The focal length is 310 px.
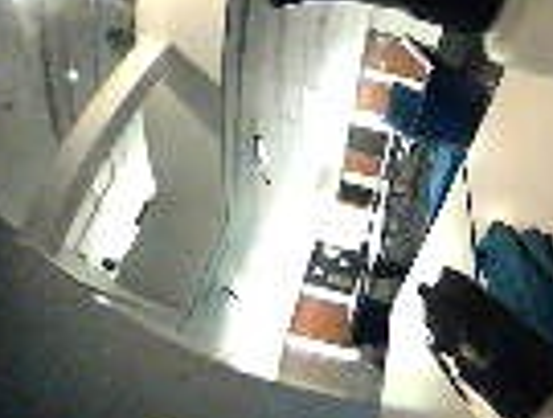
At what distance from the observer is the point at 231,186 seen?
4.903 metres

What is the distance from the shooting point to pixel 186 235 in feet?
16.450

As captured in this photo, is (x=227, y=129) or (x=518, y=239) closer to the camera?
(x=518, y=239)

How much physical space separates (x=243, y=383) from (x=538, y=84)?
2266mm

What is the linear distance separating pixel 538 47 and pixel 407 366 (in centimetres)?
98.0

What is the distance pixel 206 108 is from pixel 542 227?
4228mm

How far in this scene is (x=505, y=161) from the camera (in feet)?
1.500

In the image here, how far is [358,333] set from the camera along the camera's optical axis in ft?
9.060

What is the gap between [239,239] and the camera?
564.3cm

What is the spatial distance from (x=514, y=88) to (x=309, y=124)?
237.48 inches

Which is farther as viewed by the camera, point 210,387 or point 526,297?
point 210,387

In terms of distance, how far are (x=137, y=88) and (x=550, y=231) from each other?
418.6 cm

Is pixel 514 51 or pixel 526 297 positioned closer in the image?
pixel 514 51

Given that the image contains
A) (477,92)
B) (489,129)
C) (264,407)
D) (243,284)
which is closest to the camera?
(489,129)

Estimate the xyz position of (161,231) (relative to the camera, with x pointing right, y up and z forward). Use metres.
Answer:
(-1.807, -0.383, 5.101)

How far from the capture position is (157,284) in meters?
4.736

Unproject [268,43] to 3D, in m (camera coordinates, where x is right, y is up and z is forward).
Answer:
(-0.251, 2.375, 4.287)

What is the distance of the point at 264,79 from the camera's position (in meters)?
4.608

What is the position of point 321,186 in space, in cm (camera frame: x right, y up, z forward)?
(95.4, 47.6, 682.4)

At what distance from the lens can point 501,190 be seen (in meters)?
0.458

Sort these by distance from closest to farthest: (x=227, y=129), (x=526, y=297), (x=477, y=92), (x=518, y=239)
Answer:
(x=526, y=297) → (x=518, y=239) → (x=477, y=92) → (x=227, y=129)

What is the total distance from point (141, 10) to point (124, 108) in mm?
1415

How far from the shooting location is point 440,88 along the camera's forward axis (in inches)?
59.09
